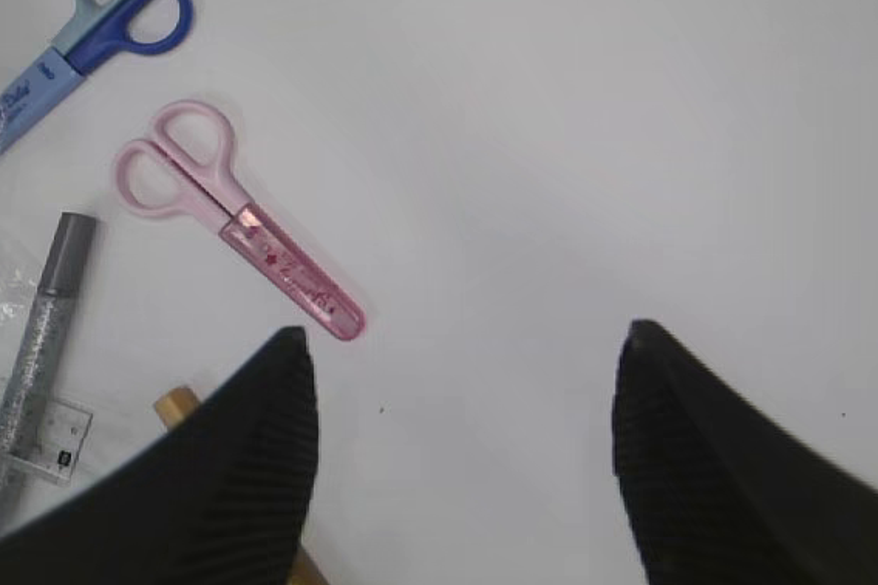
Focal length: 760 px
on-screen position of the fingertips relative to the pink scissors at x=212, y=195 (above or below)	Below
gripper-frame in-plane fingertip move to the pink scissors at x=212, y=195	Left by 9.9 cm; down by 6.0 cm
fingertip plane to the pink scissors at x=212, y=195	18.5 cm
